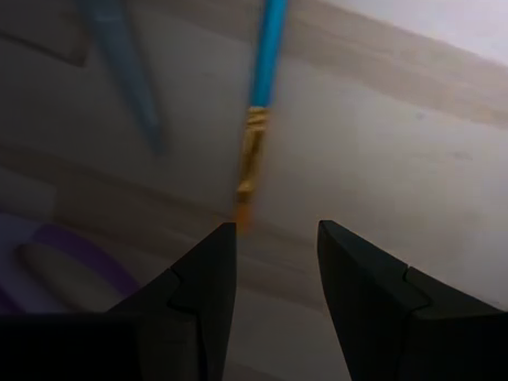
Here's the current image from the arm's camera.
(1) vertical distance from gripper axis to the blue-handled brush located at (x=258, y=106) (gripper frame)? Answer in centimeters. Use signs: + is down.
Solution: -4
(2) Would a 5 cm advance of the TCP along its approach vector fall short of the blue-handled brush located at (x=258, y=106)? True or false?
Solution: false
